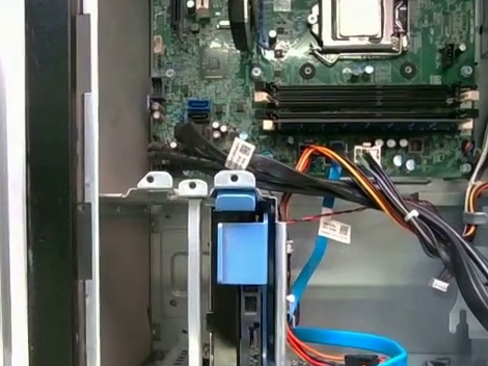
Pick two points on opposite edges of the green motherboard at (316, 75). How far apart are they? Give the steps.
Real size ≈ 24.2 cm
Edges: (153, 75), (475, 75)
Apparent size = 475 - 153 = 322 px
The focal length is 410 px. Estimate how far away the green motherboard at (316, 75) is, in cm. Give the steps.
Distance from the camera = focal length · real size / apparent size = 410 · 24.2 / 322 = 30.8 cm
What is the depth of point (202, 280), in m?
0.18
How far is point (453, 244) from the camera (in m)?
0.24
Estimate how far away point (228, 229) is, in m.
0.18
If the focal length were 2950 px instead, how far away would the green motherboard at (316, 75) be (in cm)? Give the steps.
Distance from the camera = focal length · real size / apparent size = 2950 · 24.2 / 322 = 221.7 cm
